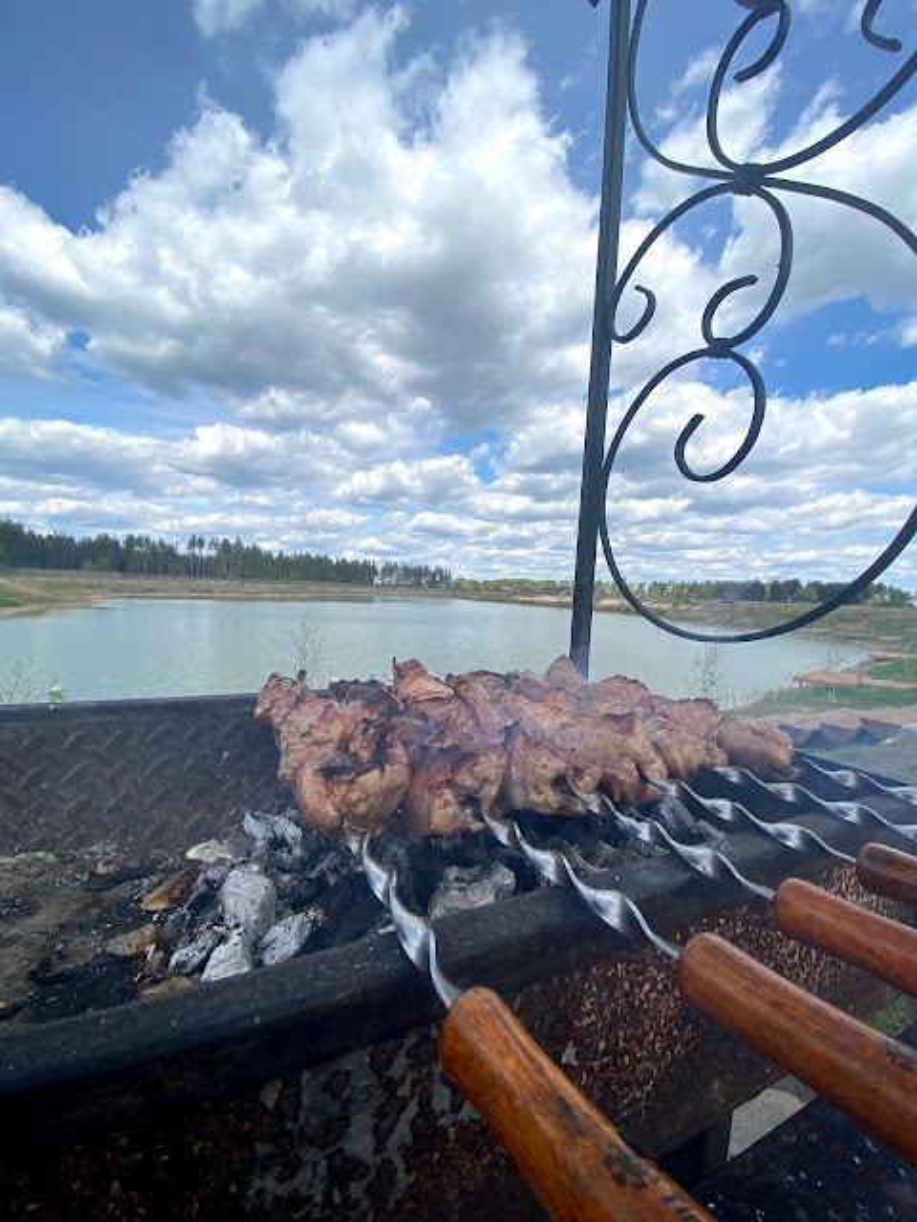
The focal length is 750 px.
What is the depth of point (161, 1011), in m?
0.307
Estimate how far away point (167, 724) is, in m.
0.734
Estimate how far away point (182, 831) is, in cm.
72.9
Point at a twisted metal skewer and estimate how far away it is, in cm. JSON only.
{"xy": [747, 820], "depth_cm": 49.8}
